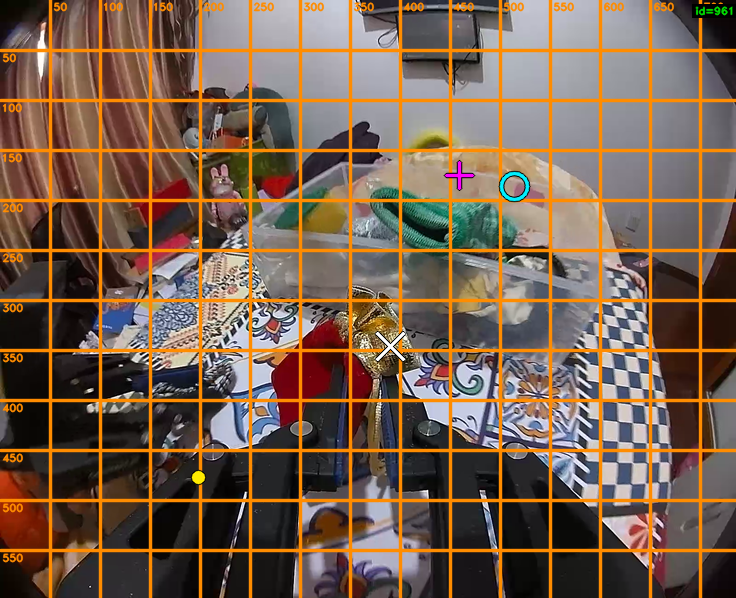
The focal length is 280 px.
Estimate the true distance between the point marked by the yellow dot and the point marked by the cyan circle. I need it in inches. about 11.7 in
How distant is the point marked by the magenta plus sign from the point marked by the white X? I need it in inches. about 8.5 in
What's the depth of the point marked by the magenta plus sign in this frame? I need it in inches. about 9.7 in
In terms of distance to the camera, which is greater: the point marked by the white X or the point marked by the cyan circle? the point marked by the cyan circle
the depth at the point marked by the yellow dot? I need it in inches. about 2.1 in
